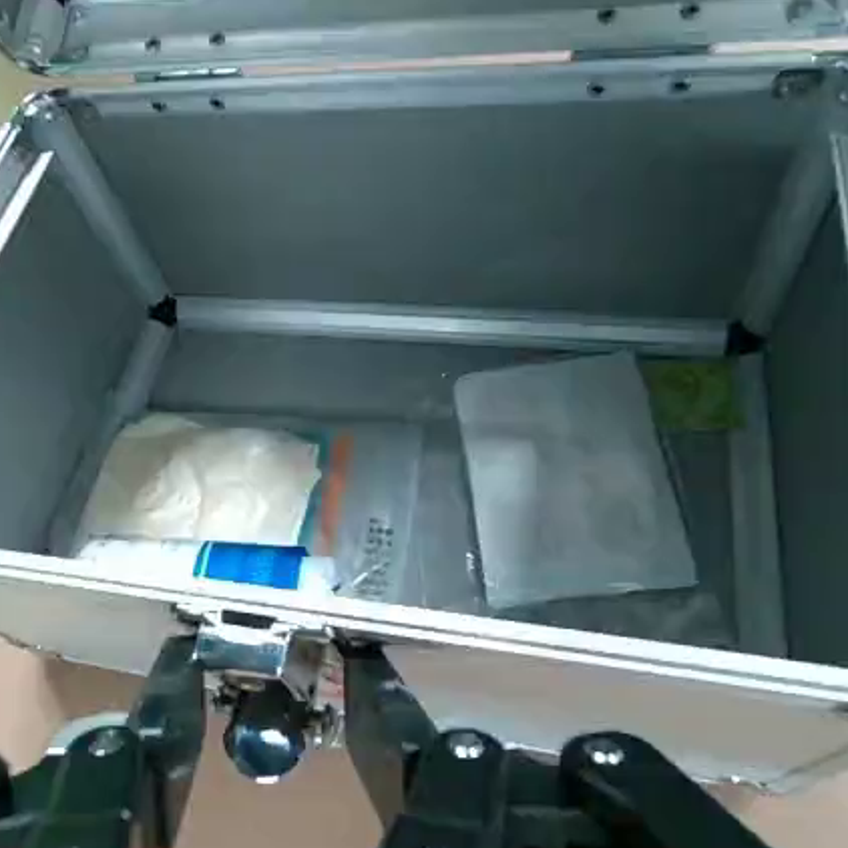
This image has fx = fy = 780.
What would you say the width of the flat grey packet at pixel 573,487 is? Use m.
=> 0.065 meters or so.
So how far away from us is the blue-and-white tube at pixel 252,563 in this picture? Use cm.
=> Around 24.6 centimeters.
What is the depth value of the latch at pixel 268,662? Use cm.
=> Around 14.5 centimeters.
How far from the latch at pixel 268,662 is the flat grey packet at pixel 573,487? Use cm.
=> Around 15.4 centimeters.
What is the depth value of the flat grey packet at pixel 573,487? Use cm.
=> It's about 26.4 centimeters away.
